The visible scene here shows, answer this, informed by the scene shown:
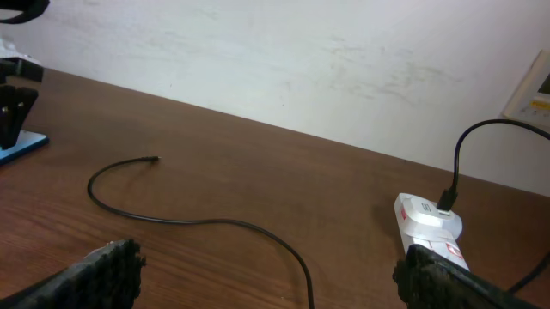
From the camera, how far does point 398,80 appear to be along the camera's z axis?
21.41 inches

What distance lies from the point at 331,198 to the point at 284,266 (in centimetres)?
16.0

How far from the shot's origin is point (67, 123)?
48.2 centimetres

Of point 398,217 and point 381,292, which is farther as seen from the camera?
point 398,217

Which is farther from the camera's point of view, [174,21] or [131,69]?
[131,69]

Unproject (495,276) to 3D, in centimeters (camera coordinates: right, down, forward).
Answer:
(28.3, 15.7, 35.1)

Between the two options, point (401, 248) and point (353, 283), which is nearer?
point (353, 283)

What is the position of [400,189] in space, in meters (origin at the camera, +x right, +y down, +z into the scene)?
(0.228, 0.064, 0.498)

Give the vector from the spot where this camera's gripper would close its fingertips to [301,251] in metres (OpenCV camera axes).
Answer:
(0.034, 0.080, 0.234)

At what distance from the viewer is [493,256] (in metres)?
0.386

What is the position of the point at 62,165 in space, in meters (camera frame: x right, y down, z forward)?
(-0.290, 0.016, 0.381)

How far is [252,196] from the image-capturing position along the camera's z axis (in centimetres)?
40.3

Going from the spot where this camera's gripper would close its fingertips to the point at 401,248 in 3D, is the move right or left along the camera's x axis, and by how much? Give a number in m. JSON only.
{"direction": "right", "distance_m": 0.170}

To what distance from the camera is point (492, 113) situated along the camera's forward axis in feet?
1.759

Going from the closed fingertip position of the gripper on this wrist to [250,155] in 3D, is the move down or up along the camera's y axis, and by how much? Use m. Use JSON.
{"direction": "up", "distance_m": 0.031}

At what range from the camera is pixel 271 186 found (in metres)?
0.431

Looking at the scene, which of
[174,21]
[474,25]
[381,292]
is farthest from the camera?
[174,21]

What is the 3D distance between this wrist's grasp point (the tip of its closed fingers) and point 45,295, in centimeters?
6.0

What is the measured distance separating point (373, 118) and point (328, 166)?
0.526 ft

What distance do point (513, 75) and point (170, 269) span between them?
0.638 meters

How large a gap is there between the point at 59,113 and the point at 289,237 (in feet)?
1.561

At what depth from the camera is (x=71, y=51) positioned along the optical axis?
2.151 ft

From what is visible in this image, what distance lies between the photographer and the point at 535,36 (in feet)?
1.540

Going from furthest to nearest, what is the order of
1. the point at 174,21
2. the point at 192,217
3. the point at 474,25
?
the point at 174,21 → the point at 474,25 → the point at 192,217

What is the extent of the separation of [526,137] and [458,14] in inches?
11.22

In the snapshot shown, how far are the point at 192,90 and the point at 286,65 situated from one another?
0.743 ft

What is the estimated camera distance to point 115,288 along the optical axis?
8.2 centimetres
